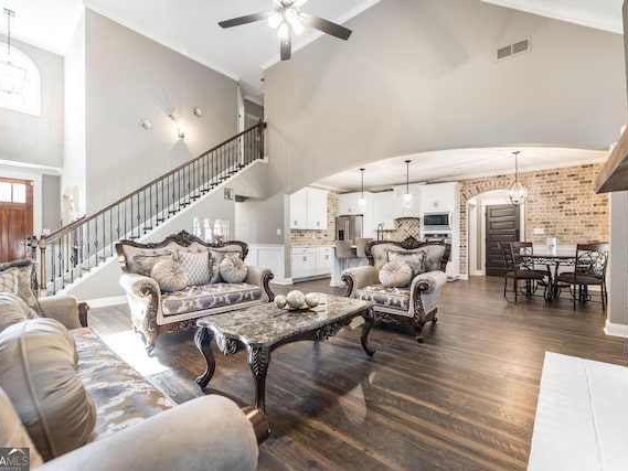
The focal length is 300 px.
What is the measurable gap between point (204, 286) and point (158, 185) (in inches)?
142

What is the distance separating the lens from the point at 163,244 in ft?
11.9

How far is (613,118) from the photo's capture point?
11.2 ft

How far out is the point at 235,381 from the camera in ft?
7.29

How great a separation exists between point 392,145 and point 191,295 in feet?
12.7

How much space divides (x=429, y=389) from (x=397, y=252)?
1.97 metres

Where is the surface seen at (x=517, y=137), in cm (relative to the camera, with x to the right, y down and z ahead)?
(270, -130, 398)

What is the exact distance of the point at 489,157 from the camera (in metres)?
5.38

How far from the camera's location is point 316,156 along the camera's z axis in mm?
6067

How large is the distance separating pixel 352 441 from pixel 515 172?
706cm

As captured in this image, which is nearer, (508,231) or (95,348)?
(95,348)

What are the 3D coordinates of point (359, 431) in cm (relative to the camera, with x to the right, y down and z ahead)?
(25, 108, 164)

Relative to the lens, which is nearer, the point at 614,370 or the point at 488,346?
the point at 614,370

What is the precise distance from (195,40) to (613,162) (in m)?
7.27

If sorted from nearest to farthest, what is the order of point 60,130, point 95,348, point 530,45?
point 95,348
point 530,45
point 60,130

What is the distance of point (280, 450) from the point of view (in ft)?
4.96

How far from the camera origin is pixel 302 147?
6281mm

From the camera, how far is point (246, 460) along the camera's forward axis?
72 cm

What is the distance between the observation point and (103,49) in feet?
17.5

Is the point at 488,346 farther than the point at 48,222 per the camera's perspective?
No

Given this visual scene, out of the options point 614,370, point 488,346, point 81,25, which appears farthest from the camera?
point 81,25

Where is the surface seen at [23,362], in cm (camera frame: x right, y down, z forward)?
(-68, 30, 70)

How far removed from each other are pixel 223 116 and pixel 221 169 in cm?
138
